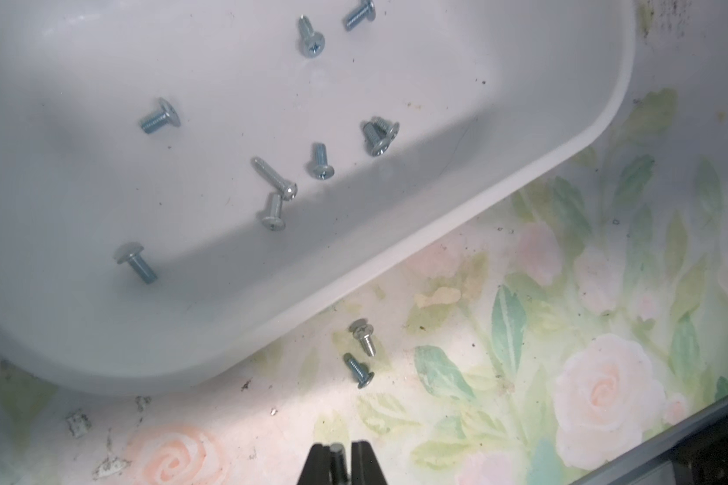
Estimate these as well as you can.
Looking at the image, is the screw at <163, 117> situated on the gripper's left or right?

I'd say left.

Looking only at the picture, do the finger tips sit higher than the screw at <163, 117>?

No.

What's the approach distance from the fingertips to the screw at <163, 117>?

I'd say 0.090 metres.

